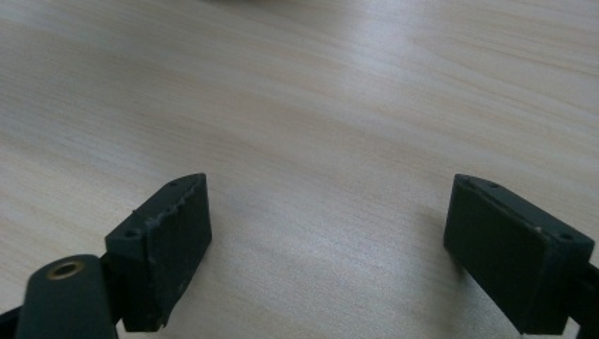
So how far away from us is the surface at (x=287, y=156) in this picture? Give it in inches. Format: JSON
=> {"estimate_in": 4.7}
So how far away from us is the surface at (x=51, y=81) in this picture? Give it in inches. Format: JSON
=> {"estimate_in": 5.5}
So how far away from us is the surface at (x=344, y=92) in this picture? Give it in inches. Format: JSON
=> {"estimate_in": 5.3}
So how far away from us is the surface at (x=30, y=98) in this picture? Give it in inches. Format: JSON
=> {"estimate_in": 5.3}
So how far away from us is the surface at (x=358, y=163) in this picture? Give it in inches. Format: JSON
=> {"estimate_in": 4.7}
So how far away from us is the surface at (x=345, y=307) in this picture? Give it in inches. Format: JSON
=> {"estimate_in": 3.7}
